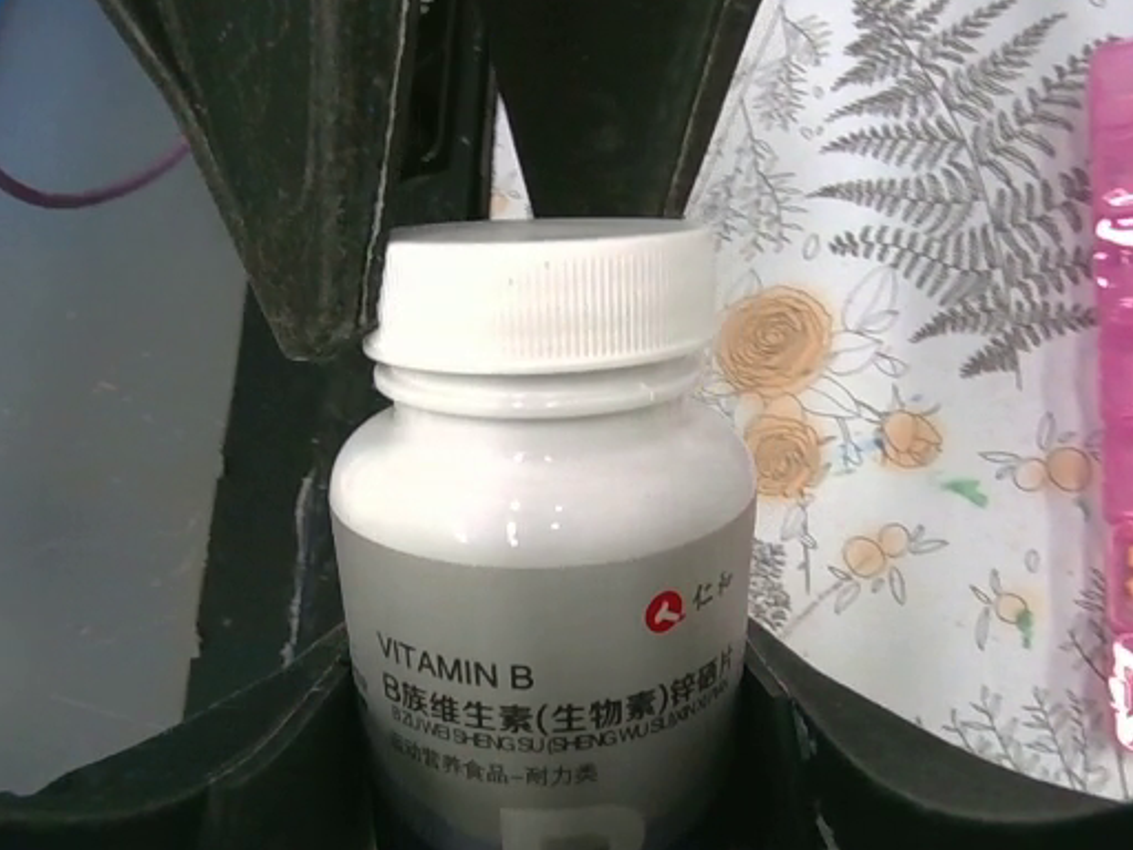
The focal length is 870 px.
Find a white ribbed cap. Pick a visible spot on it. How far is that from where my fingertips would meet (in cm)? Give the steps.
Where the fingertips would meet: pixel (554, 619), depth ~ 14.9 cm
White ribbed cap: pixel (549, 293), depth ~ 7.9 cm
Ahead = object depth - fingertip depth = 7.9 - 14.9 = -7.0 cm
Right of the fingertips ~ 0.0 cm
Down from the fingertips ~ -3.9 cm
Straight-line distance = sqrt(ahead**2 + right**2 + down**2) = sqrt((-7.0)**2 + 0.0**2 + (-3.9)**2) = 8.0 cm
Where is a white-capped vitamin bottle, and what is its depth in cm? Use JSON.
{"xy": [545, 508], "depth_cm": 8.4}
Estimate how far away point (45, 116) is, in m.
0.545
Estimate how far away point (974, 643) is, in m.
0.242
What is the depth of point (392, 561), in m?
0.088
